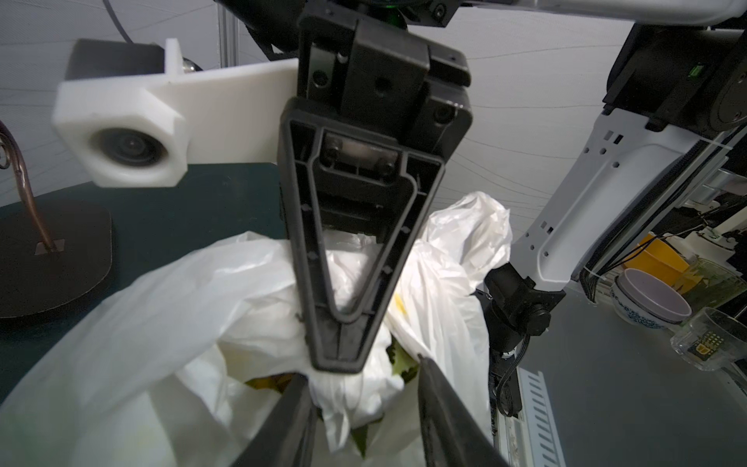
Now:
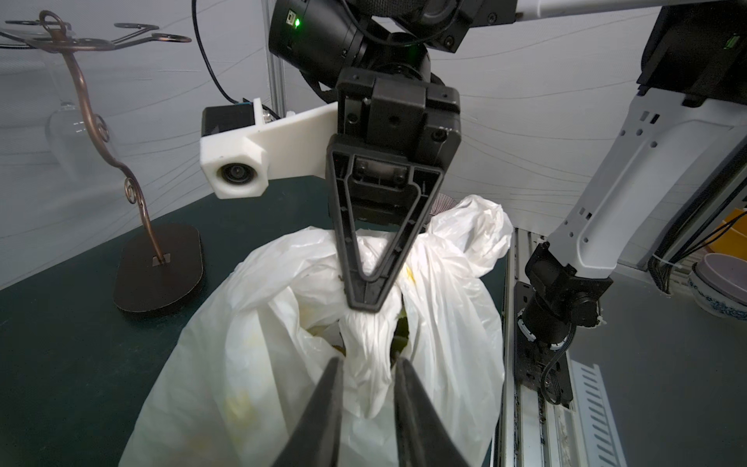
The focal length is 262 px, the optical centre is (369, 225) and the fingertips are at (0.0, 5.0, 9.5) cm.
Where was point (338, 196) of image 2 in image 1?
[297, 187]
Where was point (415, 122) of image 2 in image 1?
[412, 92]
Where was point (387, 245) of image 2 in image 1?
[369, 263]
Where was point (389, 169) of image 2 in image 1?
[372, 154]
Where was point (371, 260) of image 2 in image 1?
[348, 287]
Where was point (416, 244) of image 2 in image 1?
[409, 260]
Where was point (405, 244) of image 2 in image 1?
[398, 262]
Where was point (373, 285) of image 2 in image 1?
[352, 328]
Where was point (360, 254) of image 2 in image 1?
[330, 277]
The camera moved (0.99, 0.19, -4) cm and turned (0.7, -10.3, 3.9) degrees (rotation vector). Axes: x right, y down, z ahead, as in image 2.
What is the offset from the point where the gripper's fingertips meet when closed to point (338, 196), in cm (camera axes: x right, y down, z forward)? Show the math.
Match in image 1: (297, 187)
Lens distortion: small
Corrected for the turn = (297, 187) rotated by (-0.7, 10.3, -3.9) degrees = (344, 195)
Shift in x = 344 - 338 = 6 px, too small to triangulate
Depth ≈ 14.2 cm
Right of the camera = (x - centre x) · depth / focal length = (338 - 369) · 14.2 / 262 = -1.7 cm
Down from the camera = (y - centre y) · depth / focal length = (196 - 225) · 14.2 / 262 = -1.6 cm
Offset = (right, down, depth) - fingertips = (-1.7, -1.6, 14.2) - (0.0, 5.0, 9.5) = (-1.7, -6.6, 4.7) cm
If I closed now, would that point be between the fingertips? no
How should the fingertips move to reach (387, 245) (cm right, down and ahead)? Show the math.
Match in image 1: (369, 263)
Lens distortion: small
Corrected for the turn = (369, 263) rotated by (-0.7, 10.3, -3.9) degrees = (419, 265)
Shift in x = 419 - 387 = 32 px
Pixels from centre = 419 - 369 = 50 px
Depth = (focal length · move right - pixels from centre · move ahead) / shift = (262 · 0.99 - 50 · (-4)) / 32 = (259.38 - (-200)) / 32 = 459.38 / 32 = 14.4 cm
Right of the camera = (x - centre x) · depth / focal length = (387 - 369) · 14.4 / 262 = 1.0 cm
Down from the camera = (y - centre y) · depth / focal length = (245 - 225) · 14.4 / 262 = 1.1 cm
Offset = (right, down, depth) - fingertips = (1.0, 1.1, 14.4) - (0.0, 5.0, 9.5) = (1.0, -3.9, 4.9) cm
If I closed now, would that point be between the fingertips? no
